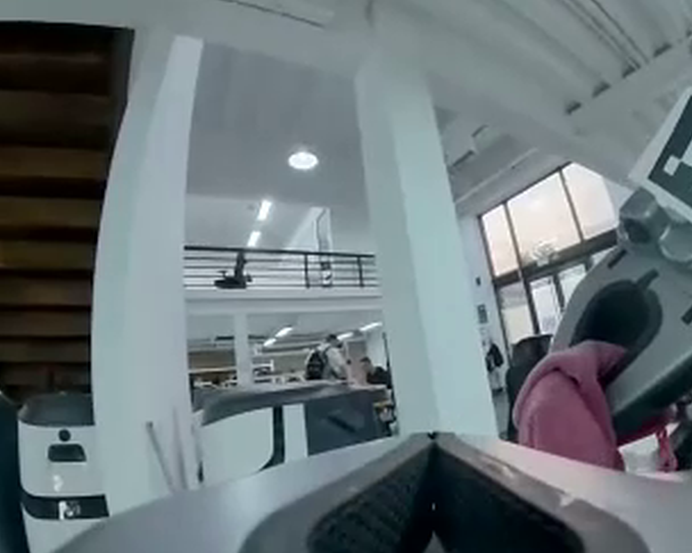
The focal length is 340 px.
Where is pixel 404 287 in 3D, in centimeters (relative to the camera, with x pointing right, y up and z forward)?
(18.4, -3.7, 109.3)

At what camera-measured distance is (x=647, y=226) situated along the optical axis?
0.137m

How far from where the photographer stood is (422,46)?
4.682ft

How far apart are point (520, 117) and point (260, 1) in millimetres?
1547

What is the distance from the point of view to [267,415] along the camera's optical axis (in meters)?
1.216

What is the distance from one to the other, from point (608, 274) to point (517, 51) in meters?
2.058

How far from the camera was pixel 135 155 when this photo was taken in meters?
1.034

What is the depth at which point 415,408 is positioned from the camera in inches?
40.81

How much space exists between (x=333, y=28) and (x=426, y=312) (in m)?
1.210

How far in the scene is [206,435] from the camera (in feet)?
3.986

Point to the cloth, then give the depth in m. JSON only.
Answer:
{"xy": [567, 401], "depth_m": 0.133}

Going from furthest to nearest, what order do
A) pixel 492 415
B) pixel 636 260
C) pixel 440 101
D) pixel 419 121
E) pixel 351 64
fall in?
pixel 440 101, pixel 351 64, pixel 419 121, pixel 492 415, pixel 636 260

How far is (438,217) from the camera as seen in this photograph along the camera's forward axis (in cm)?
113.0

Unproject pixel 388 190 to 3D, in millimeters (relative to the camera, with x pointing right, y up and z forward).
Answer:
(143, 307, 1188)

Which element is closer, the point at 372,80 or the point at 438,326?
the point at 438,326

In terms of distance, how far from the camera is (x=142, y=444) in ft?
3.103

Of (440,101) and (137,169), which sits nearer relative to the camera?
(137,169)

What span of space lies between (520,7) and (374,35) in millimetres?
784
